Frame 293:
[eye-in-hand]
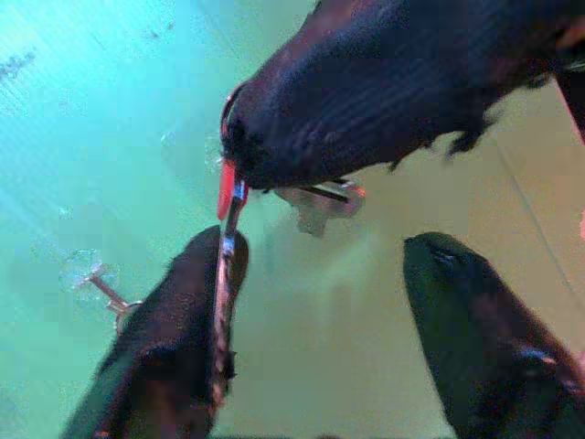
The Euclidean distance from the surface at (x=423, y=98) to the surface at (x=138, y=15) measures 14.9 centimetres.
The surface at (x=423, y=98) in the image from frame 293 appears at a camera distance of 5.9 centimetres.
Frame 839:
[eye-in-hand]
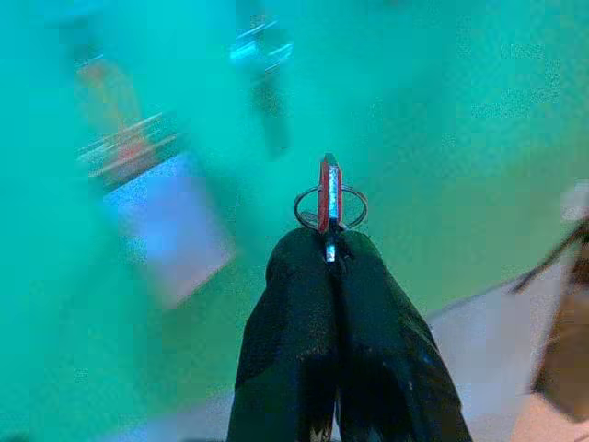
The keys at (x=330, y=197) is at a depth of 10.0 centimetres.
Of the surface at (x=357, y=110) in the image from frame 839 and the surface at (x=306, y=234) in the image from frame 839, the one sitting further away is the surface at (x=357, y=110) in the image from frame 839.
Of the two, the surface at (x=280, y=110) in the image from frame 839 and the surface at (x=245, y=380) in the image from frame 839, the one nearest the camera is the surface at (x=245, y=380) in the image from frame 839.
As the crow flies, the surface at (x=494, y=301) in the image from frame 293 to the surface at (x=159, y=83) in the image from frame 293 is 15.5 centimetres.
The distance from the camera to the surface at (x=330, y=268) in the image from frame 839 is 8.0 centimetres.
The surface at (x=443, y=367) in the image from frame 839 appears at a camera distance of 6.3 centimetres.
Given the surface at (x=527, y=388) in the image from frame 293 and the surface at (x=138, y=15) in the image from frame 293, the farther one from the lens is the surface at (x=138, y=15) in the image from frame 293.
